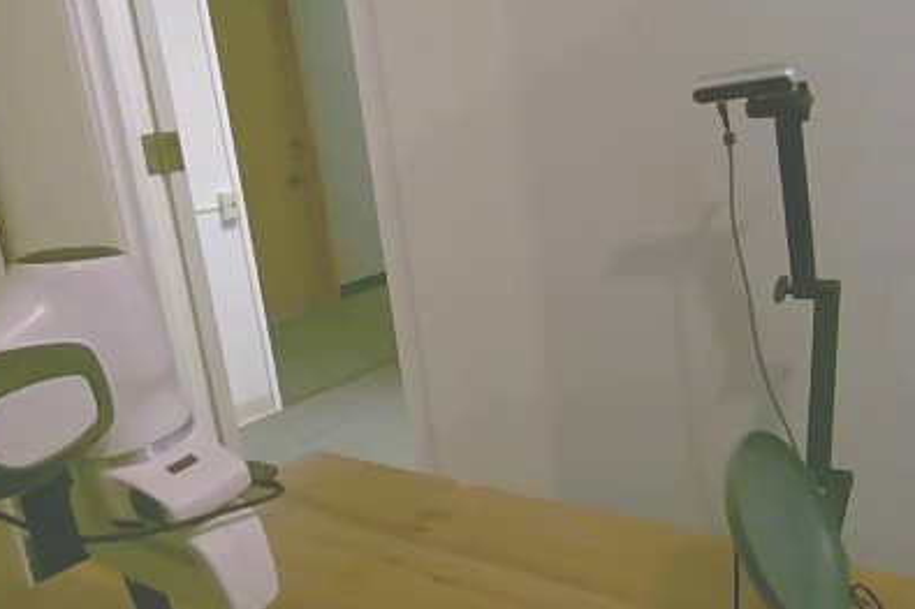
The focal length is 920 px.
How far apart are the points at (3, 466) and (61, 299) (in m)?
0.106
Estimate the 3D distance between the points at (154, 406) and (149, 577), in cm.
14.5
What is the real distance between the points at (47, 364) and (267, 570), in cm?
19.7
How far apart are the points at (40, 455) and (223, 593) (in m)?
0.149
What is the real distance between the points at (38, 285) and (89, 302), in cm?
3.0
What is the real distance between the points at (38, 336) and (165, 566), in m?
0.194
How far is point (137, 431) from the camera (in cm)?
60.1
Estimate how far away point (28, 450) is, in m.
0.528
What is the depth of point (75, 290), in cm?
56.4
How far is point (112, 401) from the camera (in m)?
0.569
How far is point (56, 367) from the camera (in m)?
0.538
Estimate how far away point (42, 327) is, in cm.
55.0
